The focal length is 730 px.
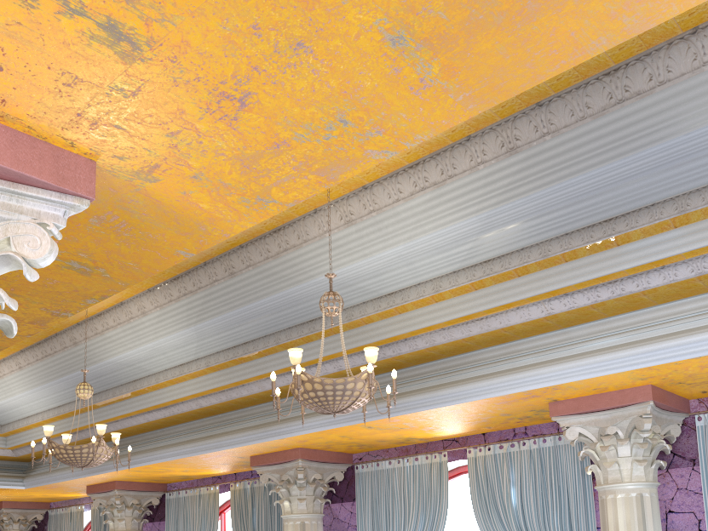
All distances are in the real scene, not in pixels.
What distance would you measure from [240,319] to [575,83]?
14.5ft

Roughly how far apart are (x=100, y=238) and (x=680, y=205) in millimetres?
4027

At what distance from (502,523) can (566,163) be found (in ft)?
15.2

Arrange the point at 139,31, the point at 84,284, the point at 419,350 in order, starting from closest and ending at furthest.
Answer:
the point at 139,31 → the point at 84,284 → the point at 419,350

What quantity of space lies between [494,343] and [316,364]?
2036 millimetres

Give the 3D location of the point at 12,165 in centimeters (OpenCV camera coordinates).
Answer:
(-115, -32, 264)

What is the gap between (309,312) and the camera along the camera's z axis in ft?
25.7

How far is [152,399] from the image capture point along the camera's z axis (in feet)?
32.4

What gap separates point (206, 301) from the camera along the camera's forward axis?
27.2 ft

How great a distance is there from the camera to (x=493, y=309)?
259 inches

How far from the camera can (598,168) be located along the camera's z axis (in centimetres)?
550

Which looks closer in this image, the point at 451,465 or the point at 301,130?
the point at 301,130

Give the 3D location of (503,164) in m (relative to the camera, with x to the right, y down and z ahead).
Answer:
(1.15, -0.74, 5.89)

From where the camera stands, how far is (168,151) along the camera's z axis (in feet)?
9.32

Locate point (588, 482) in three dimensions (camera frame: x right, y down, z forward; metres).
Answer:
(2.60, 2.35, 7.72)

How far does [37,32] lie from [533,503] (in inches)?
287

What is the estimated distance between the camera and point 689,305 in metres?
6.14

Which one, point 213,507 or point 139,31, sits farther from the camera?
point 213,507

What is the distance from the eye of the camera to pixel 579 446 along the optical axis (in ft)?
25.8

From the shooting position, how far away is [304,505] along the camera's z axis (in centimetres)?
969

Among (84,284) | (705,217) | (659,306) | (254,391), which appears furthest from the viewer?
(254,391)

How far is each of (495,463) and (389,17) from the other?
23.5 ft
